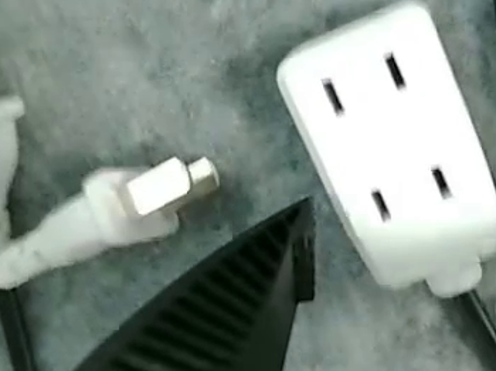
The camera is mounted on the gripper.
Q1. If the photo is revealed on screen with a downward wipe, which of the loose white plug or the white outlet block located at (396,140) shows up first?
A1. The white outlet block.

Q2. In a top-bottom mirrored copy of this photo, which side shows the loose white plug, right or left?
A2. Left.

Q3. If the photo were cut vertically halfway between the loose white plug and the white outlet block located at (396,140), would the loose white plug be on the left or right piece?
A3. Left.

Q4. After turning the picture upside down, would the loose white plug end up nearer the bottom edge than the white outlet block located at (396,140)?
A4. No.

